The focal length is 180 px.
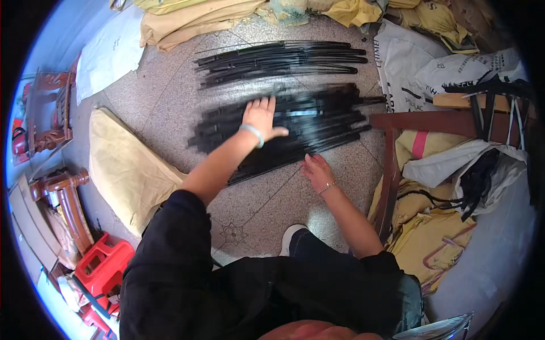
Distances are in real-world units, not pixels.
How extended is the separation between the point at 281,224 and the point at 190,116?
50.5 centimetres

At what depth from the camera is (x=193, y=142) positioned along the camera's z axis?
0.547m

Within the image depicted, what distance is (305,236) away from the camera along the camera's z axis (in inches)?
18.21

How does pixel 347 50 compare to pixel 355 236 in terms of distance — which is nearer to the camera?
pixel 355 236

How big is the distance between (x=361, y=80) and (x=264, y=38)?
0.353m

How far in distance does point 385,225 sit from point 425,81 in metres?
0.524

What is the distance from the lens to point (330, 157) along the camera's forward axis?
550mm

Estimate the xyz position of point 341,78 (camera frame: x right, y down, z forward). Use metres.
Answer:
(0.215, -0.284, 0.487)

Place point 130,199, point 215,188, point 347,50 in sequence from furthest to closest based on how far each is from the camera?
1. point 347,50
2. point 130,199
3. point 215,188

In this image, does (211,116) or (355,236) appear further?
(211,116)

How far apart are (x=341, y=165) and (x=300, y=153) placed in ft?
0.481

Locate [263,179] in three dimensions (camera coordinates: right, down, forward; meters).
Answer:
(-0.040, 0.047, 0.573)

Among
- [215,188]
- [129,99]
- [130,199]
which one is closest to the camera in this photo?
[215,188]

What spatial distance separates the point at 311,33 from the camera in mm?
461

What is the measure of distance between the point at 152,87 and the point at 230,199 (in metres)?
0.560

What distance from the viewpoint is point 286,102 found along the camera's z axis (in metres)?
0.501

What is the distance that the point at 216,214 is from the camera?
0.618 m

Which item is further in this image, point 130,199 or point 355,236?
point 130,199

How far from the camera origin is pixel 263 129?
42.0 centimetres

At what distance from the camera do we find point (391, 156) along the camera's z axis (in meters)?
0.402

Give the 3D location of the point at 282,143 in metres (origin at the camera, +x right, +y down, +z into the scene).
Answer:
(0.021, -0.066, 0.533)

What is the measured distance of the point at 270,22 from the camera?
1.483 ft

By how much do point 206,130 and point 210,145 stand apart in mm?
51
